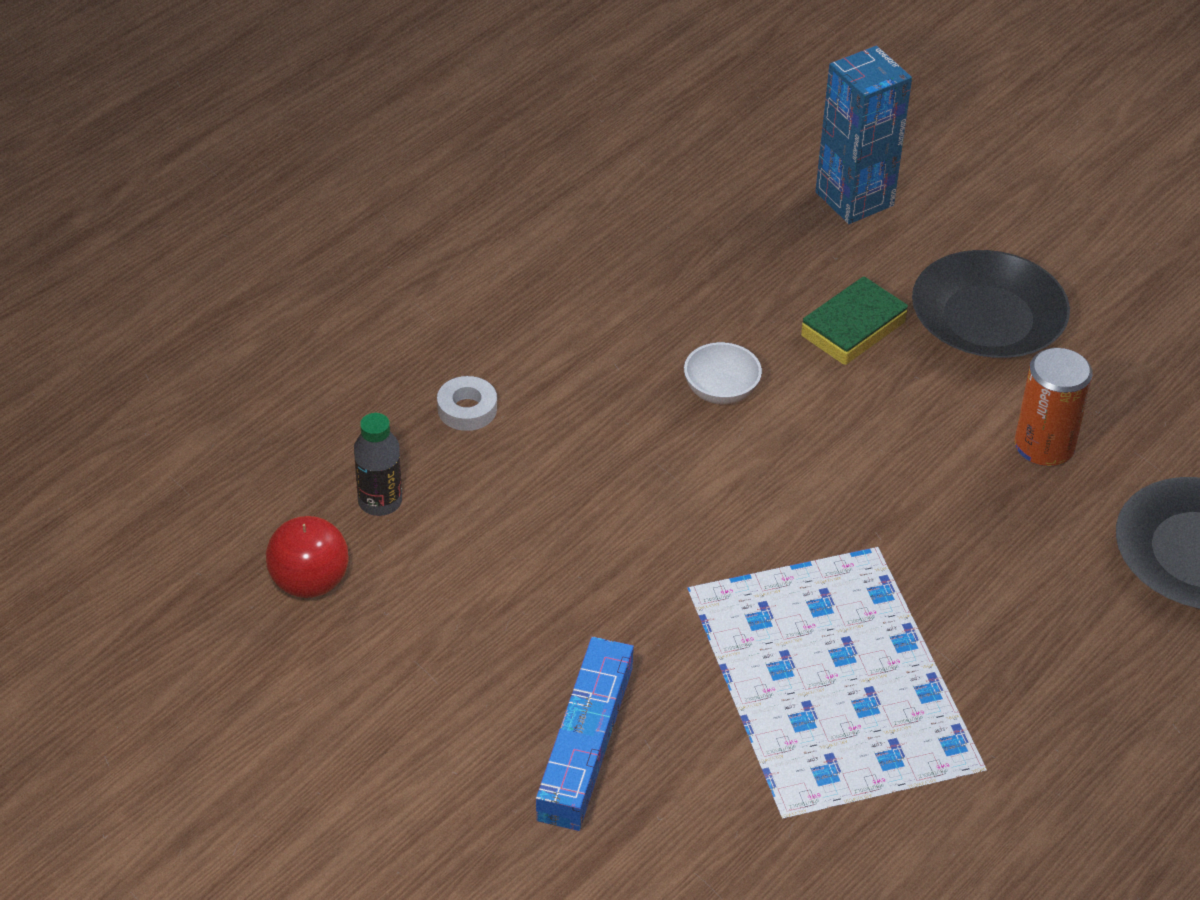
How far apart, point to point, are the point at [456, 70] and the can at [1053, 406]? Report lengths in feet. 3.1 ft
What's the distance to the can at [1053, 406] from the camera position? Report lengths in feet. 8.4 ft
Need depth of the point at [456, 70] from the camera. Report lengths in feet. 10.2 ft
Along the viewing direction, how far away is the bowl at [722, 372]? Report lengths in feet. 8.9 ft
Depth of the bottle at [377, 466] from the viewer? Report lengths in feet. 8.3 ft
